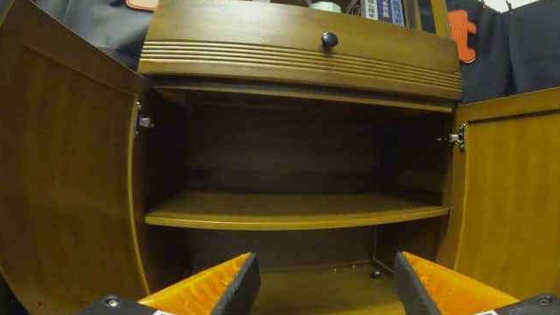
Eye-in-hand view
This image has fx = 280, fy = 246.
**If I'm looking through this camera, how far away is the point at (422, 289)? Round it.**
Somewhere near 10cm.

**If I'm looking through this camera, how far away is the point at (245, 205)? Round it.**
Somewhere near 50cm.

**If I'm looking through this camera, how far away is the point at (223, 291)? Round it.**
Somewhere near 11cm.

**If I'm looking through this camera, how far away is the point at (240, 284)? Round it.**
Somewhere near 12cm.

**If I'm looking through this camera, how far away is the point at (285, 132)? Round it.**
Somewhere near 70cm.

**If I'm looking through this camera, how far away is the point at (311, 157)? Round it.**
Somewhere near 72cm.

